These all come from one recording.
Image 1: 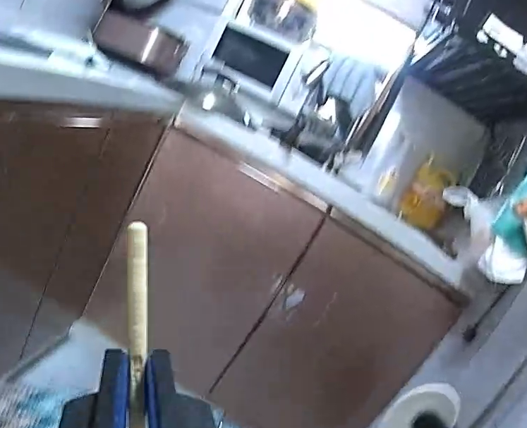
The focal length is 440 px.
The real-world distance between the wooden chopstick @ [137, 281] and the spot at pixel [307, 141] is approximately 141.0 centimetres.
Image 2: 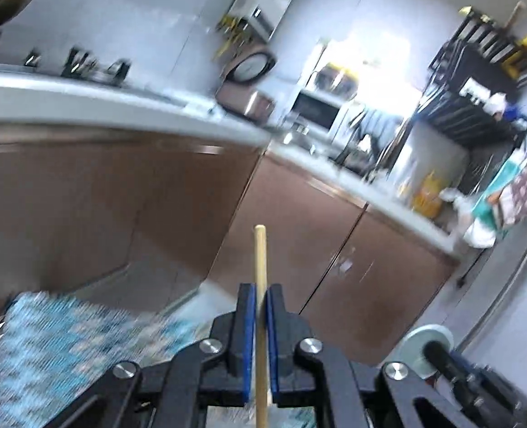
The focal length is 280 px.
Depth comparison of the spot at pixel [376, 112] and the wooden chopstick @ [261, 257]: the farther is the spot at pixel [376, 112].
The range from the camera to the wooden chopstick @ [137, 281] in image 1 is 12.1 centimetres.
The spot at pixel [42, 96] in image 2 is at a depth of 23.3 centimetres.
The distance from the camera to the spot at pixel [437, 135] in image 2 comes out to 130.4 centimetres.
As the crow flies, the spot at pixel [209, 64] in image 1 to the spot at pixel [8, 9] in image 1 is 75.4 centimetres.
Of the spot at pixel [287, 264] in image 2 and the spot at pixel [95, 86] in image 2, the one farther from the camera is the spot at pixel [287, 264] in image 2.
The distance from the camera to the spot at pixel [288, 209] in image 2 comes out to 108.4 centimetres.
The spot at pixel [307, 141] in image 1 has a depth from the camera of 149.2 centimetres.
